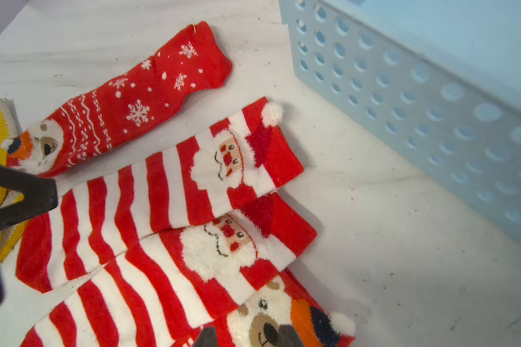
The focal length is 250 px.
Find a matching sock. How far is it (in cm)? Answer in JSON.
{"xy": [189, 272], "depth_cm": 17.0}
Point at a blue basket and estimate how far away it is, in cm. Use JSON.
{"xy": [502, 156], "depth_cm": 11.1}
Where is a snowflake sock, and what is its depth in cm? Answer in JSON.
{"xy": [114, 113], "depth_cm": 23.9}
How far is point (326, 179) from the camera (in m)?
0.179
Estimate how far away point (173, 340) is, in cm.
16.9
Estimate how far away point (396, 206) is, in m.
0.163
